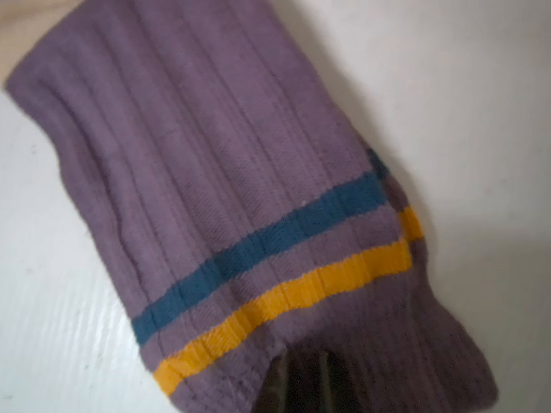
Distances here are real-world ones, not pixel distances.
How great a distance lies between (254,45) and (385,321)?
0.087 meters

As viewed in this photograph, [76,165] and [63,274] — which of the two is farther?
[63,274]

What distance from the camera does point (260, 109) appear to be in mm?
92

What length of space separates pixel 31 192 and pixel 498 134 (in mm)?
172

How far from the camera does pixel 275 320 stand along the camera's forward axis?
9.4 centimetres

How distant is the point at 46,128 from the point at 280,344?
0.102m

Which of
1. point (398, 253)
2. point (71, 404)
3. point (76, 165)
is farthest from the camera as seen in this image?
point (71, 404)

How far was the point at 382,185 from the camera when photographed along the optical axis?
9.3cm

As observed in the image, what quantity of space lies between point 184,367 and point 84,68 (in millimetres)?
95

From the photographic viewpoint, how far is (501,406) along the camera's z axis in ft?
0.287

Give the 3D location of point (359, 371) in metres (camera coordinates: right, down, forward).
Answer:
(0.025, 0.045, 0.087)

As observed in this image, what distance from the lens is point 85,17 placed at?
103 mm

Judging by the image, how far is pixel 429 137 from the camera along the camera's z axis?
0.091 meters

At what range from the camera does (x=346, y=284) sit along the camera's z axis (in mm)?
88

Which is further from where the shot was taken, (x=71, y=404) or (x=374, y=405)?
(x=71, y=404)

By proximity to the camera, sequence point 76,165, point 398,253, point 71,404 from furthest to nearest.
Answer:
point 71,404 → point 76,165 → point 398,253

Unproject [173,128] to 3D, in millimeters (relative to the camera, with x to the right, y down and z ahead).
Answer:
(-31, -23, 97)

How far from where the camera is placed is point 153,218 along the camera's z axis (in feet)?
0.329

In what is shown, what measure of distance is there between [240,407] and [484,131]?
0.109 m

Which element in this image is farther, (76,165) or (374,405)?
(76,165)

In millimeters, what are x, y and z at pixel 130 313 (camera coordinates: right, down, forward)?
(-46, 33, 105)

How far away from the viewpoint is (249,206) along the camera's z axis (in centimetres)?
9.4

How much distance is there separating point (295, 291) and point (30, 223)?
0.372 ft
